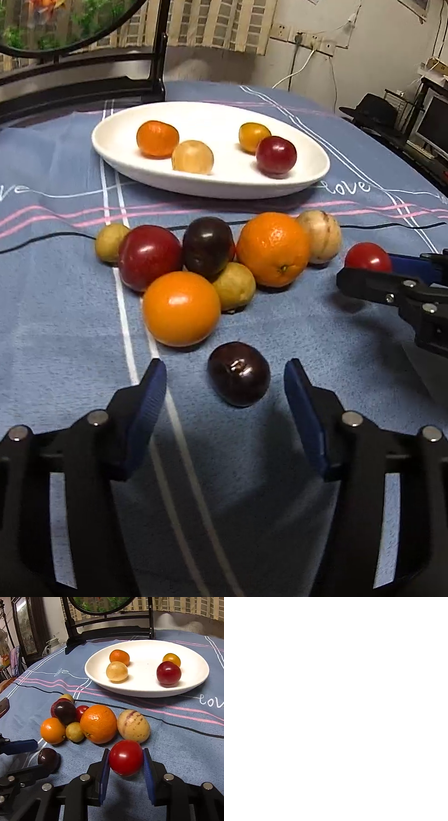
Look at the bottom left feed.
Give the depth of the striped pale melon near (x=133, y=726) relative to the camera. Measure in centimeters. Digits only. 13.3
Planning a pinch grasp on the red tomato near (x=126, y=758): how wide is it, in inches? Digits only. 1.2
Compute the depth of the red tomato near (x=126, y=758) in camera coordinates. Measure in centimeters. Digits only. 10.3
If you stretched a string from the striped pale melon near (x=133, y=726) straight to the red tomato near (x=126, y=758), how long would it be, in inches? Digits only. 1.6
